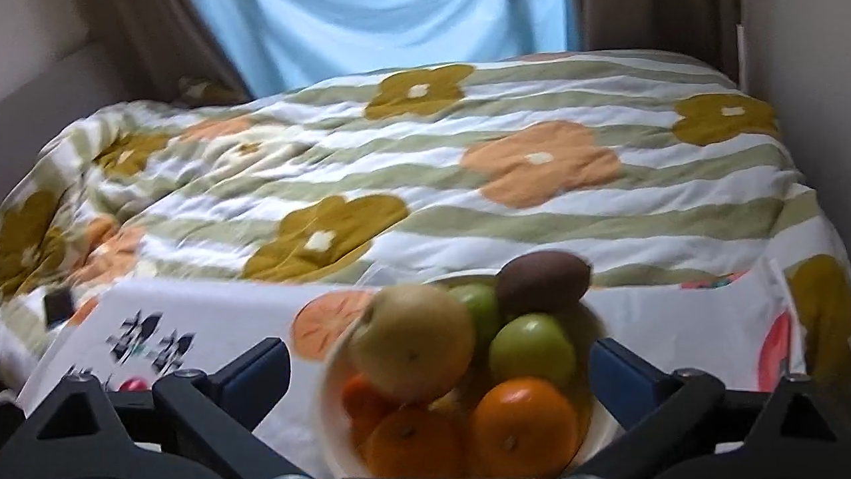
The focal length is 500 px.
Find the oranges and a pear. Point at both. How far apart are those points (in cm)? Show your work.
Oranges: pixel (519, 427), depth ≈ 24.5 cm
Pear: pixel (413, 344), depth ≈ 26.5 cm
Gap across the image ≈ 7.0 cm
Depth gap = 26.5 - 24.5 = 2.0 cm
Total distance = √(gap across the image² + depth gap²) = √(7.0² + 2.0²) = 7.3 cm
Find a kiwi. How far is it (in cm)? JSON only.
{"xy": [543, 280], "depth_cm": 31.9}
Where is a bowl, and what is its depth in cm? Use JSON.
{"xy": [336, 384], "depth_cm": 32.9}
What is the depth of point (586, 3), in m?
1.293
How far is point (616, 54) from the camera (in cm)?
121.1
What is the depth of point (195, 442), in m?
0.069
